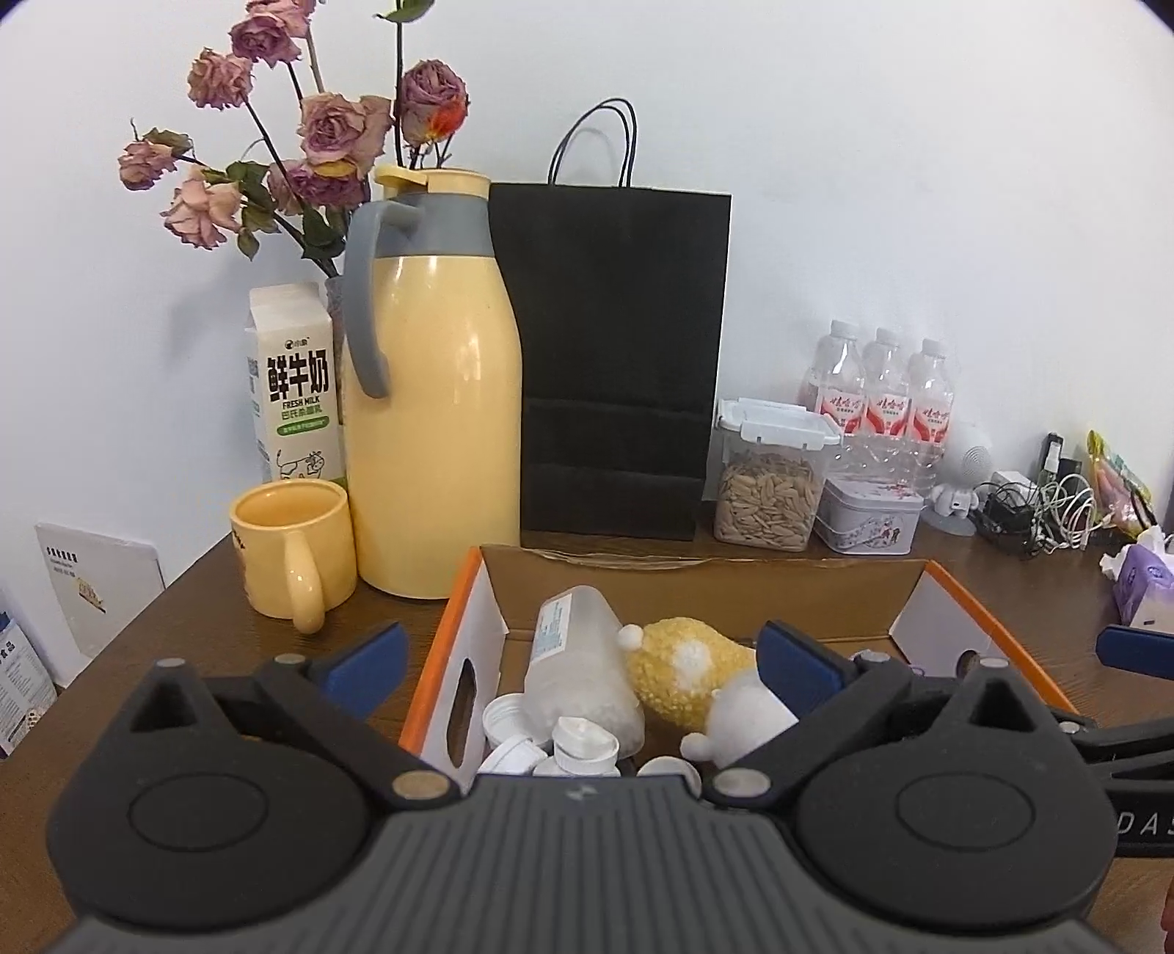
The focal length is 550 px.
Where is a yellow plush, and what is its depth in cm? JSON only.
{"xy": [679, 660], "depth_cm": 25.4}
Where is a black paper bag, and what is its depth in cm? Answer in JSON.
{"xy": [613, 276], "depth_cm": 45.8}
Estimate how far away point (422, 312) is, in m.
0.334
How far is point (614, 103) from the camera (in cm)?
48.4
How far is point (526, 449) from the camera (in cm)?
51.2
